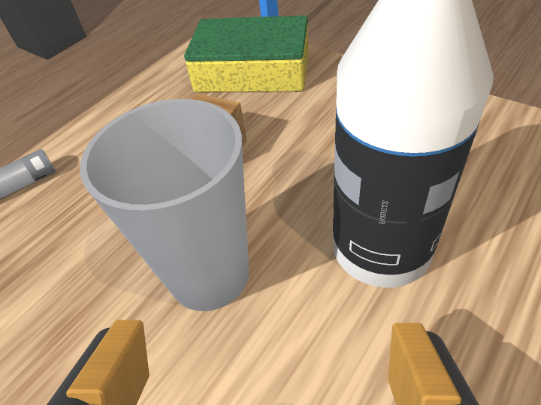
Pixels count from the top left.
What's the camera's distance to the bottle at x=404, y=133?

17.3 cm.

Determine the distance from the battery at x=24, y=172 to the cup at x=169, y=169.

16.3 cm.

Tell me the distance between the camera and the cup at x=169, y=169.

24.8 cm.

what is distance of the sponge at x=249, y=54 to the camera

37.9 cm.

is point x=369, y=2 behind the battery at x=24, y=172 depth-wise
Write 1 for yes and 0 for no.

1

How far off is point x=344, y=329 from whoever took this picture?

24.9 cm.

